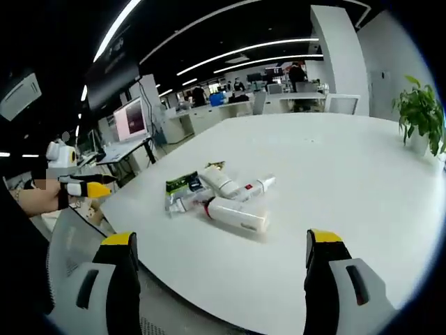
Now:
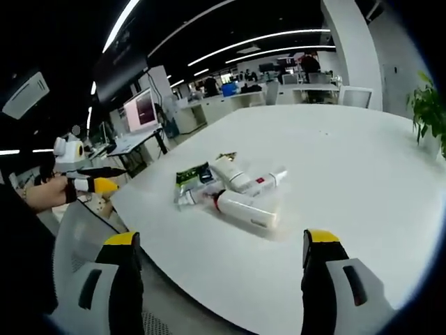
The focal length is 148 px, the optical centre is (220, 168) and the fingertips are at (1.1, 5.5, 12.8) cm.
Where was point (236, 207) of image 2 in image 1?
[226, 212]
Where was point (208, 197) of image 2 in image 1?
[198, 204]
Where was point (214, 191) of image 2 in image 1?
[204, 199]
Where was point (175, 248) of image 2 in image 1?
[168, 253]
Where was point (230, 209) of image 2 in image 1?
[220, 215]
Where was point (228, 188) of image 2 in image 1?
[218, 195]
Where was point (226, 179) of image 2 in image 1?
[216, 186]
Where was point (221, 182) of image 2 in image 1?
[211, 190]
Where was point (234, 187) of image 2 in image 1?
[223, 194]
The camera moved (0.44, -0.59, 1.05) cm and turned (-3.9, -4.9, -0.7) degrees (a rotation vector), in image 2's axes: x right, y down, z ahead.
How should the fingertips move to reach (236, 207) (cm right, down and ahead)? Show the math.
Same point in image 1: (226, 212)
Lens distortion: small
With the camera's turn undone = (226, 212) rotated by (3.9, 4.9, 0.7) degrees = (238, 202)
Disparity in y = 202 − 207 = -5 px, too small to triangulate
Estimated depth ≈ 25.8 cm
Right of the camera ≈ 2.8 cm
Down from the camera ≈ 7.0 cm
From the fingertips = (right, down, depth) − fingertips = (2.8, 7.0, 25.8) − (1.1, 5.5, 12.8) = (1.7, 1.5, 13.0) cm
Between the fingers? no
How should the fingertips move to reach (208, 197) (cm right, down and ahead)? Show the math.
Same point in image 1: (198, 204)
Lens distortion: small
With the camera's turn undone = (198, 204) rotated by (3.9, 4.9, 0.7) degrees = (211, 193)
Disparity in y = 193 − 197 = -4 px, too small to triangulate
Estimated depth ≈ 34.6 cm
Right of the camera ≈ -3.0 cm
Down from the camera ≈ 6.8 cm
From the fingertips = (right, down, depth) − fingertips = (-3.0, 6.8, 34.6) − (1.1, 5.5, 12.8) = (-4.1, 1.3, 21.8) cm
Between the fingers? no
